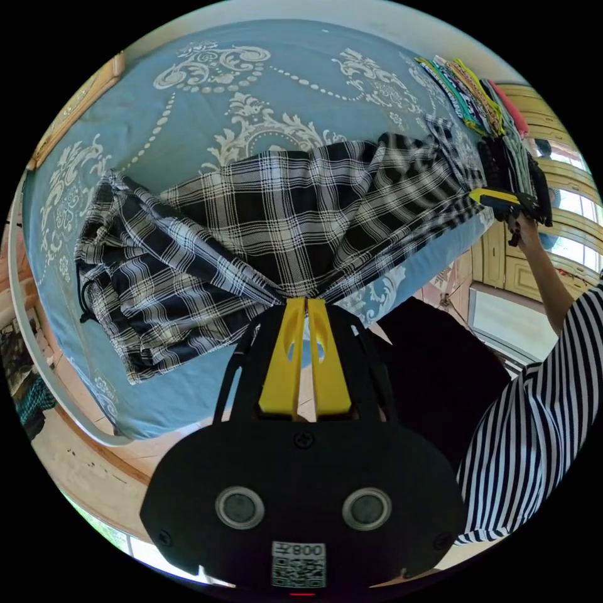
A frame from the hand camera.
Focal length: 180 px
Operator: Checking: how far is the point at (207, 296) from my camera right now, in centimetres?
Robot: 21.8 centimetres.
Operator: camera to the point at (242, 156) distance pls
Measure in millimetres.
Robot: 191 millimetres.
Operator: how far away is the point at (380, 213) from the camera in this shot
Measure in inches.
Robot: 9.7 inches.
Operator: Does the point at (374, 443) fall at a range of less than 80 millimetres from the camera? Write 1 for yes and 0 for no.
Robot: 1
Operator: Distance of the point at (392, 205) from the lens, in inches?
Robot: 9.9 inches.
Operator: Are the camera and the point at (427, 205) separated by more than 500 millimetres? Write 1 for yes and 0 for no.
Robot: 0
